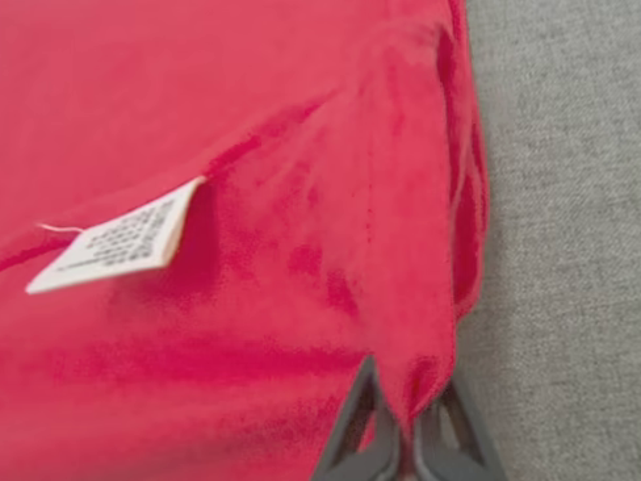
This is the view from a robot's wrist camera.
Which has the larger distance to the camera, pixel column 539, row 82 or pixel column 40, row 195? Answer in a sentence. For pixel column 539, row 82 versus pixel column 40, row 195, the deeper object is pixel column 40, row 195.
How far does pixel column 268, row 57 lie from the point of view of this shot? Round it. Answer in a sentence. The distance between the lens and pixel column 268, row 57 is 19 centimetres.
Report the depth value at pixel column 553, row 477. Round it. Answer in a sentence. The z-distance from the camera to pixel column 553, row 477 is 11 centimetres.
So is pixel column 252, row 304 further from the camera than 6 centimetres, would you say? yes
Find the distance between pixel column 244, row 201 and the camera. Round it. Answer in a sentence. The distance from the camera to pixel column 244, row 201 is 16 centimetres.
Say how far pixel column 244, row 201 is from pixel column 252, row 304. Round it. Answer in a sentence. The actual distance between pixel column 244, row 201 and pixel column 252, row 304 is close to 3 centimetres.
